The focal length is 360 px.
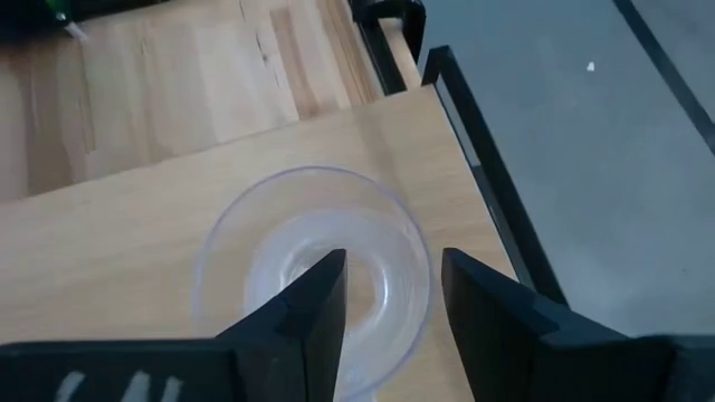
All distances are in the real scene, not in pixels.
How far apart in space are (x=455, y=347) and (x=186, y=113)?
1.138 feet

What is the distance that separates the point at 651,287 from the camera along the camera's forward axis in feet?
3.535

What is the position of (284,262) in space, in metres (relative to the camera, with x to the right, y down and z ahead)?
(-0.042, 0.032, 0.189)

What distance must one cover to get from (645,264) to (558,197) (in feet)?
1.047

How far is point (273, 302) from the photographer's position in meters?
0.070

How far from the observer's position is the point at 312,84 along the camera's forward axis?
389mm

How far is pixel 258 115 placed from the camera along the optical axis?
37.7 centimetres

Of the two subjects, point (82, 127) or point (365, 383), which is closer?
point (365, 383)

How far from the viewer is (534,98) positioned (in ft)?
4.165

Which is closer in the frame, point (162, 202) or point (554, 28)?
point (162, 202)

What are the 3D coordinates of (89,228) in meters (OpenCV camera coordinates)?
(-0.148, 0.014, 0.194)

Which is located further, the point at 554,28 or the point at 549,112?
the point at 554,28

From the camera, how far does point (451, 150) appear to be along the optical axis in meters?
0.208

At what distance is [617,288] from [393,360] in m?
1.182

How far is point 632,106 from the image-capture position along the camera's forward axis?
126.6cm

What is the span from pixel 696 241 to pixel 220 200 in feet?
4.773

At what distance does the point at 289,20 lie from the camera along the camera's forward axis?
413 mm
